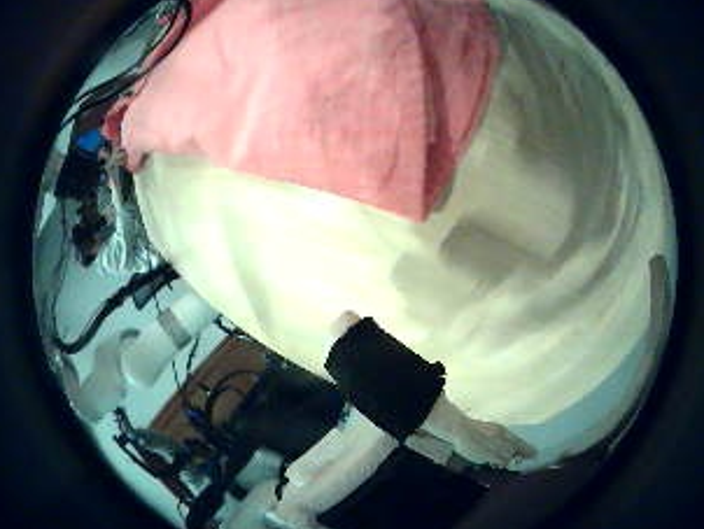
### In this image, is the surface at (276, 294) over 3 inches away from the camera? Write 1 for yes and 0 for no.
1

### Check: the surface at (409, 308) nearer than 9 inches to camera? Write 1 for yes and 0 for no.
1

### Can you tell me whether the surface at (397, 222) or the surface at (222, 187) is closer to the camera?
The surface at (397, 222).

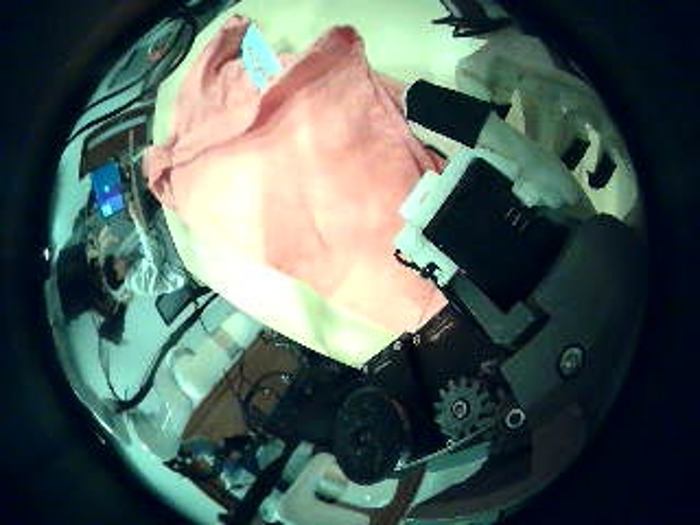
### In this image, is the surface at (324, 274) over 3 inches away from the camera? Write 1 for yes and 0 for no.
1

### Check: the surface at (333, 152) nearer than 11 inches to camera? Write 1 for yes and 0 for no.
1

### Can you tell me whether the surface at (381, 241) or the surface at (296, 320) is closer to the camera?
The surface at (381, 241).

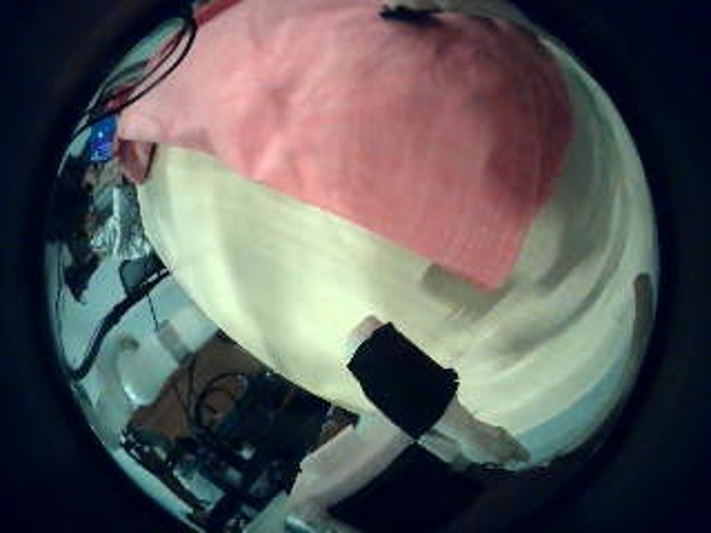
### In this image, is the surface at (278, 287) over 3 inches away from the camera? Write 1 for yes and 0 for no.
1

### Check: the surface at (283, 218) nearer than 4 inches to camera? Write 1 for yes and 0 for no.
1

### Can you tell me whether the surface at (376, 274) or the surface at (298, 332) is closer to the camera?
The surface at (376, 274).

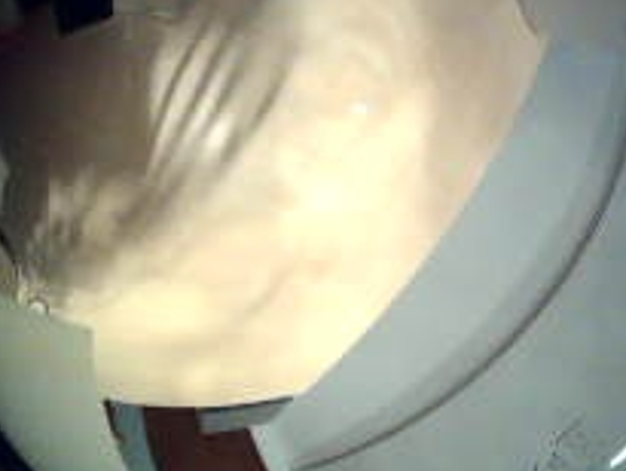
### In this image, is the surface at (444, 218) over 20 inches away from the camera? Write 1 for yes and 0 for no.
0

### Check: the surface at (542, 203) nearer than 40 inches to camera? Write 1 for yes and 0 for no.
1

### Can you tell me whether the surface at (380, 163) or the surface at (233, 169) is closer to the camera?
The surface at (233, 169).

